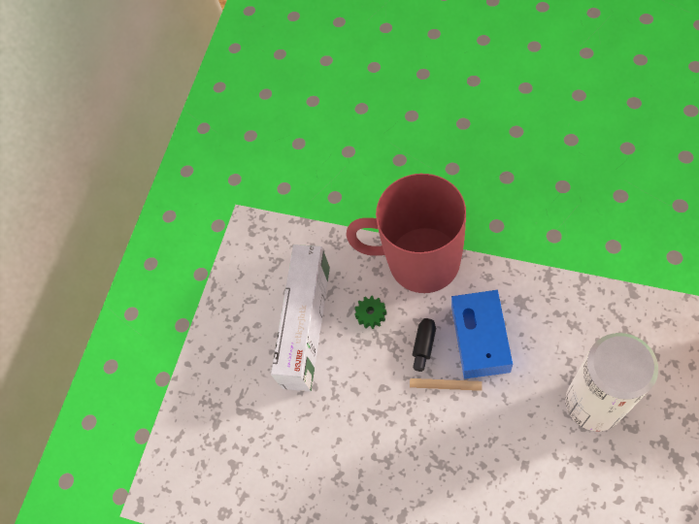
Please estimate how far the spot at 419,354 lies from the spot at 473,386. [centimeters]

5.9

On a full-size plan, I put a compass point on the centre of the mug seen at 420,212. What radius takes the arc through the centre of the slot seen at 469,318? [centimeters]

8.7

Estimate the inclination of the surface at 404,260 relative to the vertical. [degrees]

1

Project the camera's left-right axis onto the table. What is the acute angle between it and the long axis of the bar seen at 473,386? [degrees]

4

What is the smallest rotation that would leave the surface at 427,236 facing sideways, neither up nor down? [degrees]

90

